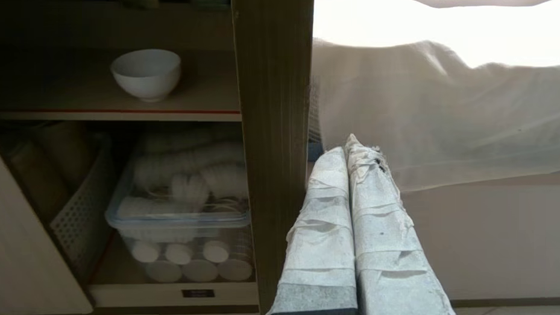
Which is nearest the camera out of the point at (61, 219) and the point at (461, 116)? Answer: point at (461, 116)
Which is nearest the camera out of the point at (377, 46) and the point at (443, 17)? Answer: point at (377, 46)
Which is nearest the camera out of the point at (179, 230) and the point at (371, 137)? Answer: point at (371, 137)
Tell me the distance from the viewpoint to the point at (202, 101). In cm, please. Just the number. Answer: 74.0
